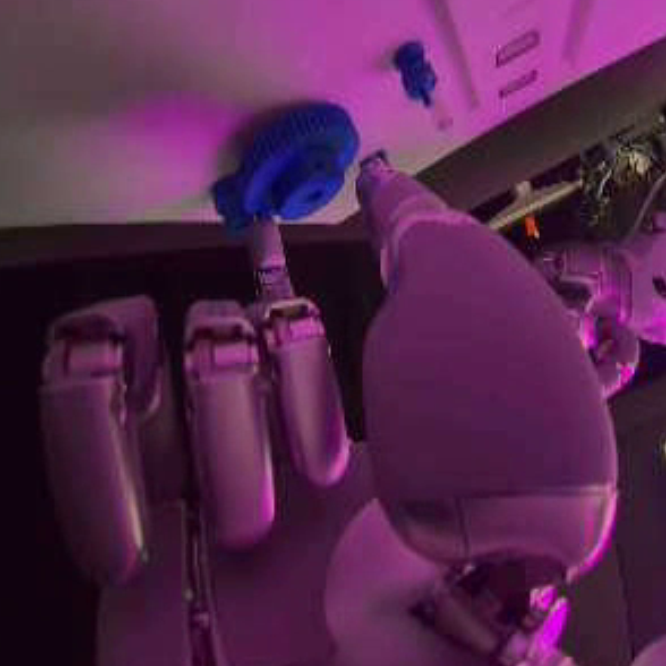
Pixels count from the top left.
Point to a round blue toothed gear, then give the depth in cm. (288, 157), 12.0 centimeters
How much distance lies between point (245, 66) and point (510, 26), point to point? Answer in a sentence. My estimate is 10.4 centimeters.
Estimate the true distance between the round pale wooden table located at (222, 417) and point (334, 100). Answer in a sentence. I can't find the round pale wooden table in this picture.
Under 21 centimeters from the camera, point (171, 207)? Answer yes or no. yes
